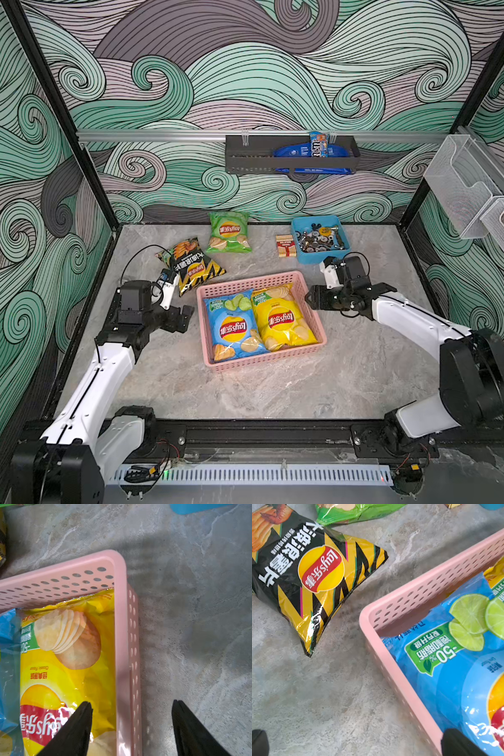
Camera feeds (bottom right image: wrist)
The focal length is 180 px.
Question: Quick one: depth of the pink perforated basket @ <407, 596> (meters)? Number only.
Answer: 0.224

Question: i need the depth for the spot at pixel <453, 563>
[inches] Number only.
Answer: 9.1

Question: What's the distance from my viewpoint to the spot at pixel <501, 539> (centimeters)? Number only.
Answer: 27.0

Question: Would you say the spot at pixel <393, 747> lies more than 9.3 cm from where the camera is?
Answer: yes

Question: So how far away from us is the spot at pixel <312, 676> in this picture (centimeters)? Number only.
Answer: 22.8

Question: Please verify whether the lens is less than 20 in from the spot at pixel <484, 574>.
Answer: yes

